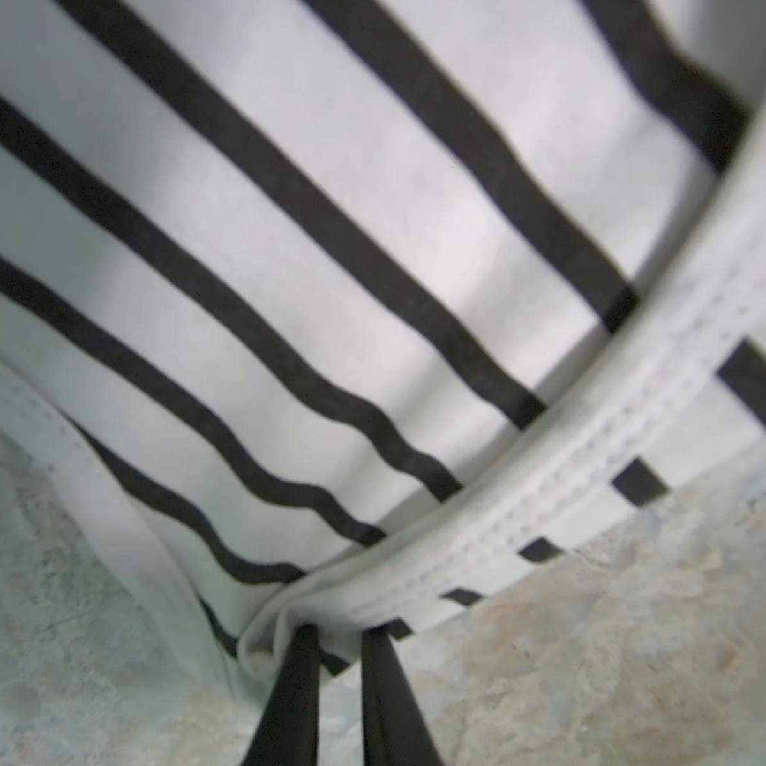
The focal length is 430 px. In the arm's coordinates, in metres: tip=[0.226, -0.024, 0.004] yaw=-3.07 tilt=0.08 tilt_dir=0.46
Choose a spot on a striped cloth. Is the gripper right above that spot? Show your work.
Striped cloth: at (374, 283)
Spot straight below the gripper: (330, 641)
Error right in the image ≈ 0.006 m
Error up in the image ≈ 0.074 m
Image right, in the arm's axes = (cos(yaw), sin(yaw)) = (cos(-3.07), sin(-3.07)) = (-0.997, -0.072)
Image up, in the arm's axes = (-sin(yaw), cos(yaw)) = (0.072, -0.997)
Move = error right × image right + error up × image up = 0.006 × (-0.997, -0.072) + 0.074 × (0.072, -0.997) = (-0.001, -0.074) m
Target = tip + move = (0.226, -0.024) + (-0.001, -0.074) = (0.225, -0.098) m
Distance to move = √((-0.001)² + (-0.074)²) = 0.074 m
Lined up (within 0.02 m)? 0.074 ≥ 0.02, so no
